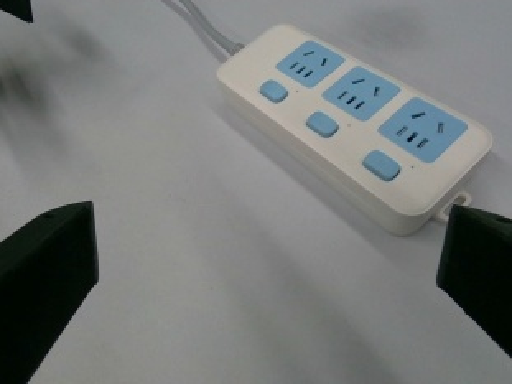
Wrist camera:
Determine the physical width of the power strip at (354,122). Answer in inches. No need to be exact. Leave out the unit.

3

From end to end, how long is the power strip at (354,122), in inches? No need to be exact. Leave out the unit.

7

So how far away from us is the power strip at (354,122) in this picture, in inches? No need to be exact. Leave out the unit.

8

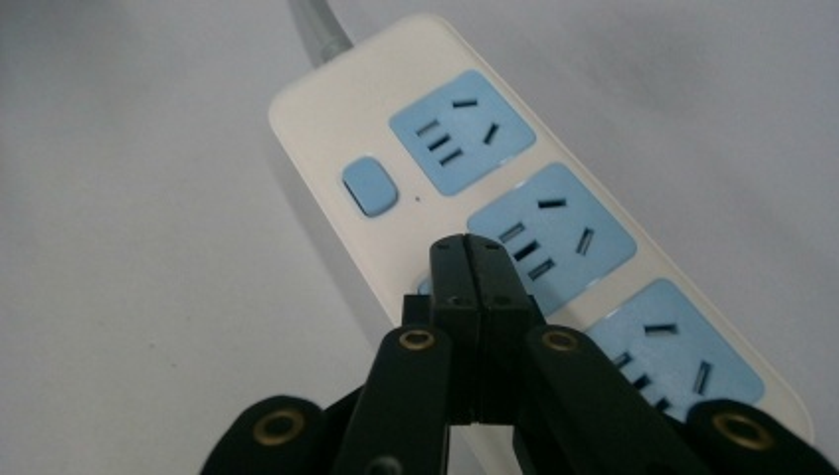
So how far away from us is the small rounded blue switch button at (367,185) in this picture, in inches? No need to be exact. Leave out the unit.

5

